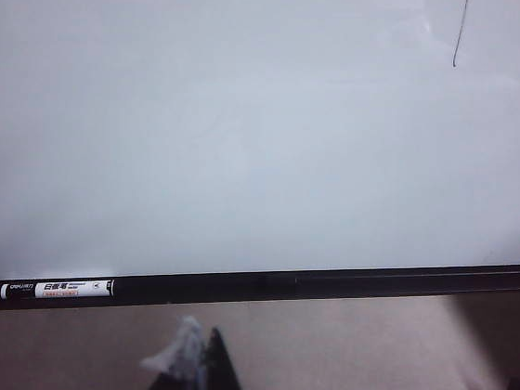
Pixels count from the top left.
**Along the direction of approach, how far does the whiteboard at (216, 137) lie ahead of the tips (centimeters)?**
28.9 cm

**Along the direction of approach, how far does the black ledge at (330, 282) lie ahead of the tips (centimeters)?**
28.2 cm

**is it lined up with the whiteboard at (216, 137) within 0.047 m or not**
No

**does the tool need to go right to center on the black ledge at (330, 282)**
Yes

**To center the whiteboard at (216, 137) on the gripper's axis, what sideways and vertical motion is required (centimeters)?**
1.8 cm to the left; 7.7 cm down

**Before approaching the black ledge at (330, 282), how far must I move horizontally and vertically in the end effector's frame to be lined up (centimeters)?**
10.1 cm to the right; 24.6 cm down

